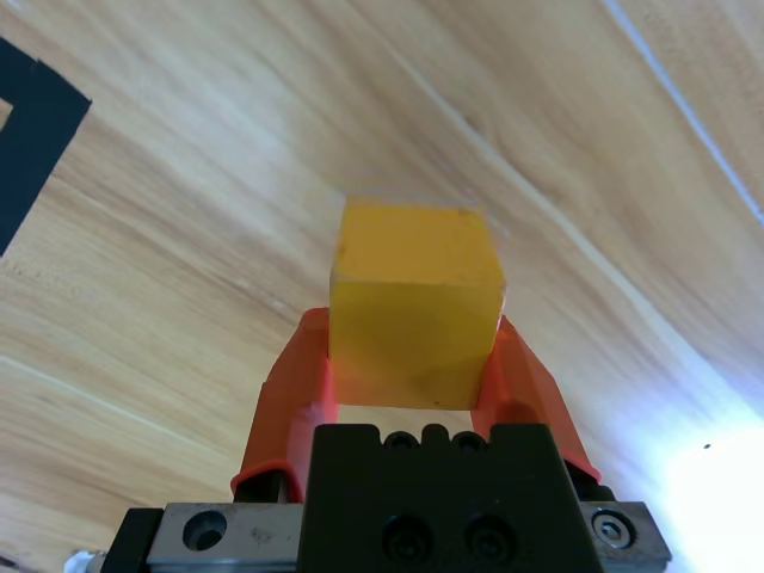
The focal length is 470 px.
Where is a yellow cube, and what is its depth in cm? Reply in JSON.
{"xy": [416, 299], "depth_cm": 11.2}
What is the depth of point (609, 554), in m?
0.07
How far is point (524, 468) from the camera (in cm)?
7.5
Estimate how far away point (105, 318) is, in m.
0.21
